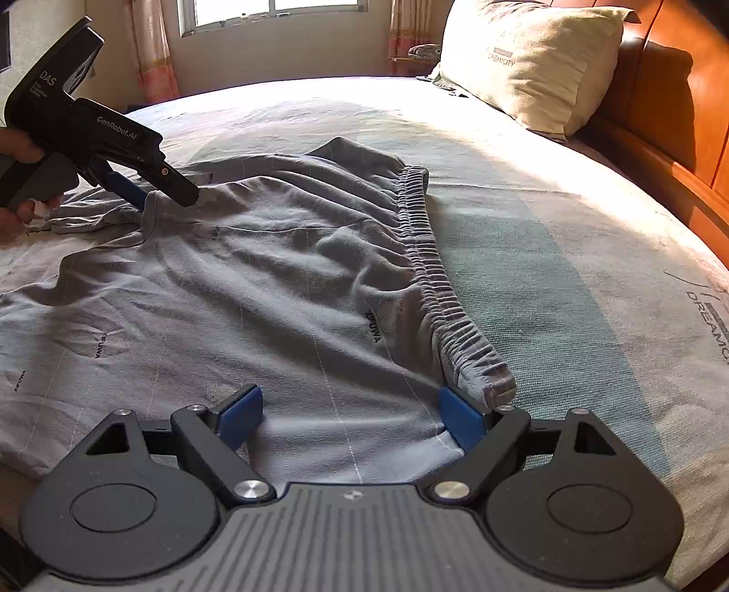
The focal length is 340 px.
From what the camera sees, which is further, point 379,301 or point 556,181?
point 556,181

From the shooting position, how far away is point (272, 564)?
3.9 centimetres

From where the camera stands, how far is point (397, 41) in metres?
1.71

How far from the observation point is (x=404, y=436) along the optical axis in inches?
5.57

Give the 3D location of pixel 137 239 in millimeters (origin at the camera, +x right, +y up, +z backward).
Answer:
(-187, 65, -248)

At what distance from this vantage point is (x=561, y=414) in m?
0.14

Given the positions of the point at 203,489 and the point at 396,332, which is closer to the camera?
the point at 203,489

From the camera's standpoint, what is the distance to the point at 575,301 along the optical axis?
0.19 meters

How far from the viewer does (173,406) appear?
15.1 cm

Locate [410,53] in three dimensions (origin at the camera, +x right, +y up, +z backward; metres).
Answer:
(0.310, 1.399, -1.413)

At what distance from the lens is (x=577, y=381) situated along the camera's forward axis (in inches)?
5.95

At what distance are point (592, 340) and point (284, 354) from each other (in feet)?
0.60

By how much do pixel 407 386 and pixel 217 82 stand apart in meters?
2.72

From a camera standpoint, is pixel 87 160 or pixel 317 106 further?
pixel 317 106

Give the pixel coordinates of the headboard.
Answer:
(675,128)

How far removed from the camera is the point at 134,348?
0.577ft

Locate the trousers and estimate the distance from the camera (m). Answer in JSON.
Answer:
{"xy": [274, 283], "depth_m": 0.211}

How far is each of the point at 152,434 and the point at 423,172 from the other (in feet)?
0.94

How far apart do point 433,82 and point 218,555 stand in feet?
4.34
